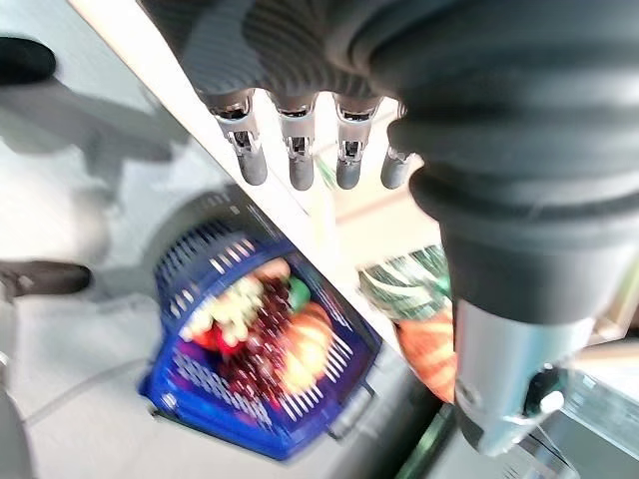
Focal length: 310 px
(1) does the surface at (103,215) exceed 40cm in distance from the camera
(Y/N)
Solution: Y
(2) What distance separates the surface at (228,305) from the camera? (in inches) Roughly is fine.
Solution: 20in
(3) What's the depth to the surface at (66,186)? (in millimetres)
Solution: 565mm
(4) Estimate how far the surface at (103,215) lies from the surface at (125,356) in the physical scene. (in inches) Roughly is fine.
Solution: 14in
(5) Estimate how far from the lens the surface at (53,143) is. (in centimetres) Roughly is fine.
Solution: 53cm
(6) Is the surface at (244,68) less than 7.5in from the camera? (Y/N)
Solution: Y
